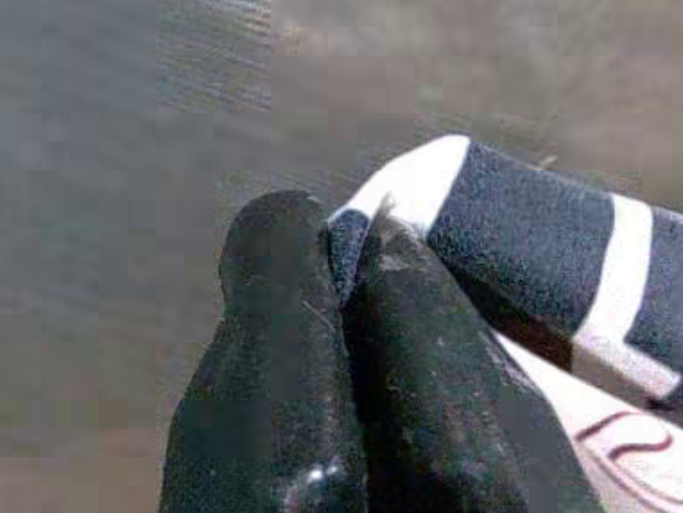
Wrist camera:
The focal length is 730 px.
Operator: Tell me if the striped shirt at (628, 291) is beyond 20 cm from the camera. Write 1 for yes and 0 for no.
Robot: 0
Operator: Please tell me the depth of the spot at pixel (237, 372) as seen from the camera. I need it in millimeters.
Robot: It's 63 mm away.
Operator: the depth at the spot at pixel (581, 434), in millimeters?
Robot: It's 100 mm away.
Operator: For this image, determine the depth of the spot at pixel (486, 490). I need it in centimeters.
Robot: The depth is 5.7 cm.
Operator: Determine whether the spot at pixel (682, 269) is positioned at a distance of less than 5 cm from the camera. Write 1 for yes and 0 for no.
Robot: 0
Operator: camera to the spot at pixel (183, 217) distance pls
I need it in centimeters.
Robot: Roughly 12.9 cm.
